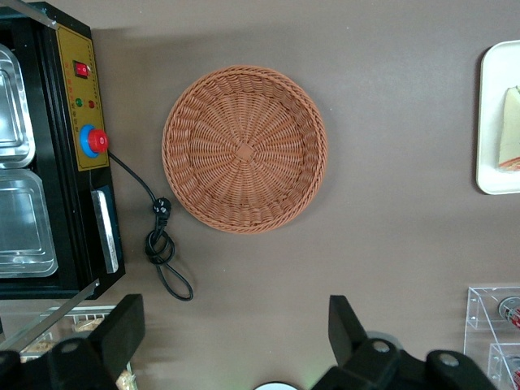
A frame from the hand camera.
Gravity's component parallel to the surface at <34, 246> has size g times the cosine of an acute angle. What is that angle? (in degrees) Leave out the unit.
88
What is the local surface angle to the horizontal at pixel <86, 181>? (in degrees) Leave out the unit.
89
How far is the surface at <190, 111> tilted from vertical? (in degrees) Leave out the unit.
37
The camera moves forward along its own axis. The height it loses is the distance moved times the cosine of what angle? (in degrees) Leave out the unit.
12
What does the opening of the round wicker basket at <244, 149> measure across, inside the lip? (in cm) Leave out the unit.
27.3
